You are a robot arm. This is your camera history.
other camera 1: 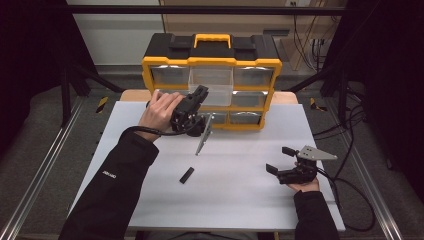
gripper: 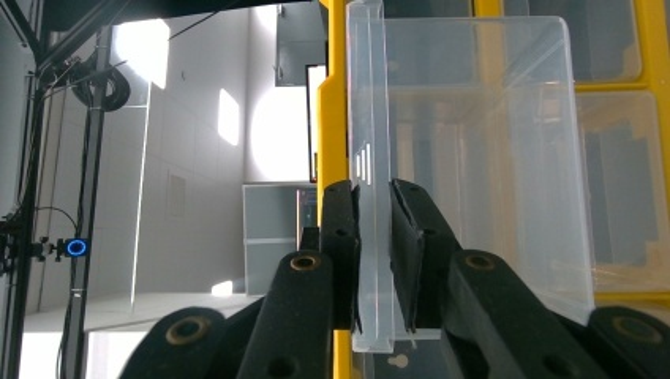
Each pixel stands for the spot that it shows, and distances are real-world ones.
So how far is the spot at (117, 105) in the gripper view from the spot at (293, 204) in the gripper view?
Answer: 1.03 m
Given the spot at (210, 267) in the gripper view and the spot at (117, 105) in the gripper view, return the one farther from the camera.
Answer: the spot at (210, 267) in the gripper view
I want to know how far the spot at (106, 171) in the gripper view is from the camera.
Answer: 2.06 m
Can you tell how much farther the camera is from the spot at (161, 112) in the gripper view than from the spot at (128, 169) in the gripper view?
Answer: 0.57 m
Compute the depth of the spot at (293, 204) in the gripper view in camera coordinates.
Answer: 2.10 m
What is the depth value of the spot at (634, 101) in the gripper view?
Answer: 0.19 m
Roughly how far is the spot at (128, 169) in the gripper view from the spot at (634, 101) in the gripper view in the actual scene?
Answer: 2.51 m
